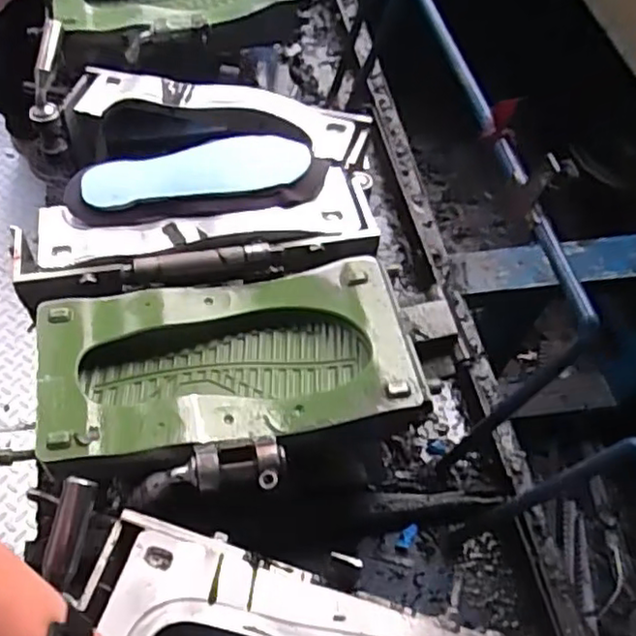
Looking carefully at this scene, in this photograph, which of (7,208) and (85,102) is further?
(7,208)

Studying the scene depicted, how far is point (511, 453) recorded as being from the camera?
750 millimetres

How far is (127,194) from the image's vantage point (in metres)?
0.66

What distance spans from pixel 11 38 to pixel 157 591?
1458mm

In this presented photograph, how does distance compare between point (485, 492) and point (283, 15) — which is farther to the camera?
point (283, 15)

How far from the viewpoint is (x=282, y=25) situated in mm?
969

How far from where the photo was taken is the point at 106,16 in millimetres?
904

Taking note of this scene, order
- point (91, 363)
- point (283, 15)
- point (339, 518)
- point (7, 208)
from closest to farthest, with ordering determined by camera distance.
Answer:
point (91, 363)
point (339, 518)
point (283, 15)
point (7, 208)

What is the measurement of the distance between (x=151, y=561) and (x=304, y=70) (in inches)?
33.48

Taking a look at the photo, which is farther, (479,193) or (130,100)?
(479,193)

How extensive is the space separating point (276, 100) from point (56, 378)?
433 millimetres

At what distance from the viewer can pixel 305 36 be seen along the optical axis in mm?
1150

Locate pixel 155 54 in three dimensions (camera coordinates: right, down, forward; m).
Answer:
(-0.220, -0.346, 0.879)

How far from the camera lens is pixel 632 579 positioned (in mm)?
1354

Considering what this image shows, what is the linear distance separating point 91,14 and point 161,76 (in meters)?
0.17

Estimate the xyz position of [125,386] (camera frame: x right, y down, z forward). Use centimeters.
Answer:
(-18.4, 6.6, 59.7)

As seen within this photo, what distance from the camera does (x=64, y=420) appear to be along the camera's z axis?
53.0 cm

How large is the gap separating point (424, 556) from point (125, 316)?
383 mm

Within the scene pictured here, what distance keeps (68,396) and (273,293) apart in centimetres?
22.1

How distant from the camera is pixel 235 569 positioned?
0.48 meters

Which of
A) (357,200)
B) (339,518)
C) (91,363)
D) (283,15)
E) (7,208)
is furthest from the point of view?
(7,208)

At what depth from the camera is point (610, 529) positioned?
140.0cm

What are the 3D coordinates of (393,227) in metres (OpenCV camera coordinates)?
(0.096, -0.120, 0.932)
